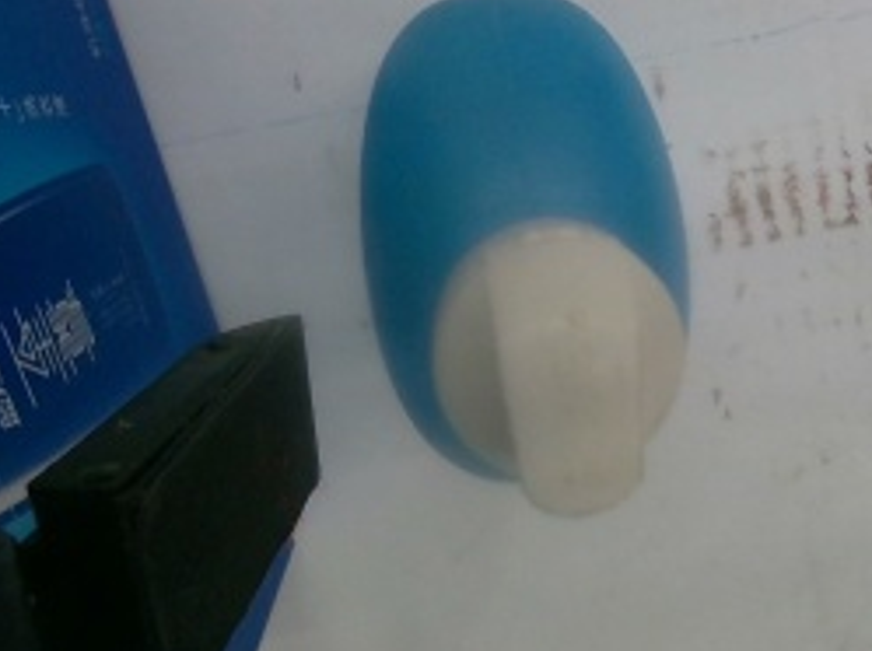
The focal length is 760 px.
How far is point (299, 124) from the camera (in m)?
0.260
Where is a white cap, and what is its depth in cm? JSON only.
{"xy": [558, 355], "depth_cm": 9.2}
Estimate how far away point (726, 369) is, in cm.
30.9
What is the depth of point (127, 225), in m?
0.218
